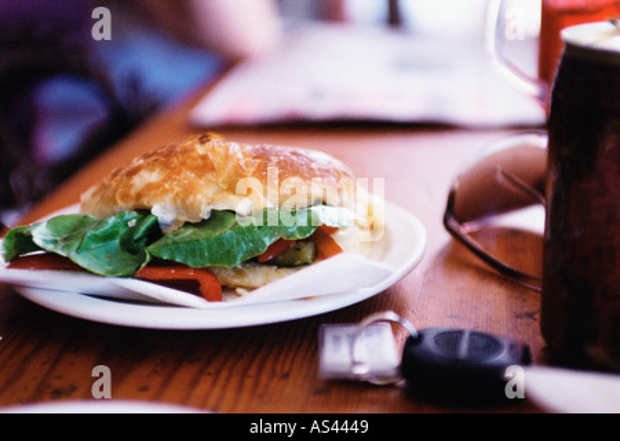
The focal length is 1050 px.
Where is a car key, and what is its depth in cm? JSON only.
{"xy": [451, 361], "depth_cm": 34.6}
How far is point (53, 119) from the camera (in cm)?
100.0
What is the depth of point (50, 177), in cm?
93.1
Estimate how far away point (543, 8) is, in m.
0.482
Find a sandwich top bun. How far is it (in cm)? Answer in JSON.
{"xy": [239, 192], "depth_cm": 43.7}
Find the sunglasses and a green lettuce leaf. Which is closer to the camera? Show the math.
Sunglasses: at (499, 195), depth: about 52.1 cm
Green lettuce leaf: at (236, 236), depth: about 42.3 cm
Comparison: 42.3 < 52.1
Closer to the camera: green lettuce leaf
